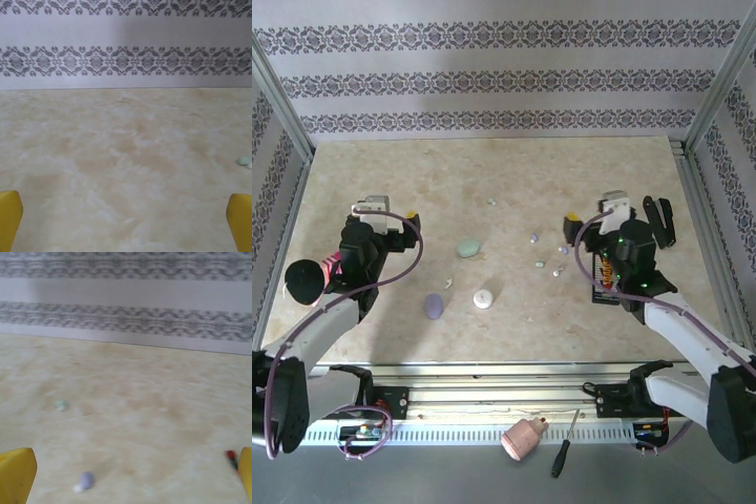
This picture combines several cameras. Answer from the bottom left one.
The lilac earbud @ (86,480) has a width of 0.018 metres.
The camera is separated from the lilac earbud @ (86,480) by 0.279 metres.
